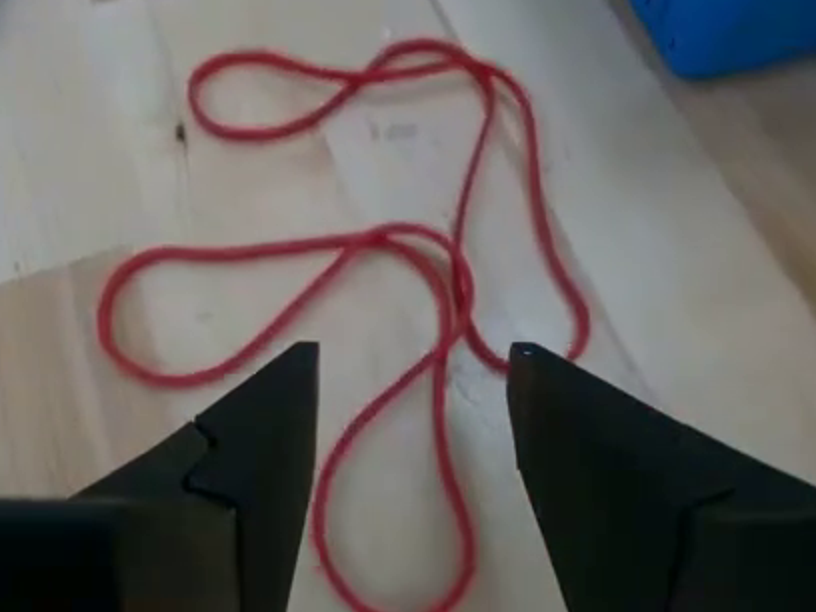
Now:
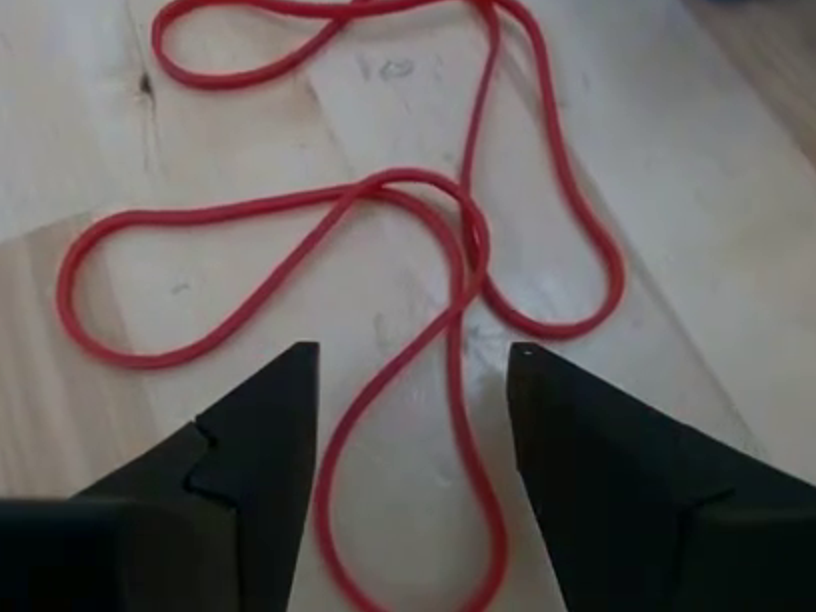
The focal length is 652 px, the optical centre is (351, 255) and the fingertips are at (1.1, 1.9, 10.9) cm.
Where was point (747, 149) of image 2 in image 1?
[707, 220]
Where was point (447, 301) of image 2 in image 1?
[435, 341]
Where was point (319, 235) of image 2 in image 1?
[328, 276]
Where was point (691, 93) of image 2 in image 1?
[662, 165]
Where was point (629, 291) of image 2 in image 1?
[593, 338]
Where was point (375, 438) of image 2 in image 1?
[367, 459]
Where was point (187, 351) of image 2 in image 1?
[208, 373]
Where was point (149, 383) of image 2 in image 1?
[174, 399]
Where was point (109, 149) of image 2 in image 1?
[146, 190]
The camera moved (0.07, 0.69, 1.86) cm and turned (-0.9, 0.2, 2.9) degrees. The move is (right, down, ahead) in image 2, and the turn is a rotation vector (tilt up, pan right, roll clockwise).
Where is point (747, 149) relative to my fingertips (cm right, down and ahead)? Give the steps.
In image 1: (707, 220)
Lens distortion: small
With the camera's turn undone = (707, 220) rotated by (0.9, -0.2, -2.9) degrees = (702, 192)
Parallax in x = 702 − 747 = -45 px
Pixels from centre = 702 − 351 = 351 px
Depth = (focal length × move right − pixels from centre × move ahead) ÷ parallax = (652 × 0.07 − 351 × 1.86) ÷ (-45) = (45.64 − 652.86) ÷ (-45) = -607.22 ÷ (-45) = 13.5 cm
Right of the camera = (x − centre x) × depth ÷ focal length = (747 − 351) × 13.5 ÷ 652 = 8.2 cm
Down from the camera = (y − centre y) × depth ÷ focal length = (149 − 255) × 13.5 ÷ 652 = -2.2 cm
Offset = (right, down, depth) − fingertips = (8.2, -2.2, 13.5) − (1.1, 1.9, 10.9) = (7.1, -4.1, 2.6) cm
Would the fingertips close on that exact spot? no
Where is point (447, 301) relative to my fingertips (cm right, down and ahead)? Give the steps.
In image 1: (435, 341)
Lens distortion: small
With the camera's turn undone = (435, 341) rotated by (0.9, -0.2, -2.9) degrees = (437, 326)
Parallax in y = 326 − 301 = 25 px
Pixels from centre = 326 − 255 = 71 px
Depth = (focal length × move down − pixels from centre × move ahead) ÷ parallax = (652 × 0.69 − 71 × 1.86) ÷ 25 = (449.88 − 132.06) ÷ 25 = 317.82 ÷ 25 = 12.7 cm
Right of the camera = (x − centre x) × depth ÷ focal length = (447 − 351) × 12.7 ÷ 652 = 1.9 cm
Down from the camera = (y − centre y) × depth ÷ focal length = (301 − 255) × 12.7 ÷ 652 = 0.9 cm
Offset = (right, down, depth) − fingertips = (1.9, 0.9, 12.7) − (1.1, 1.9, 10.9) = (0.8, -1.0, 1.8) cm
Would the fingertips close on that exact spot? no
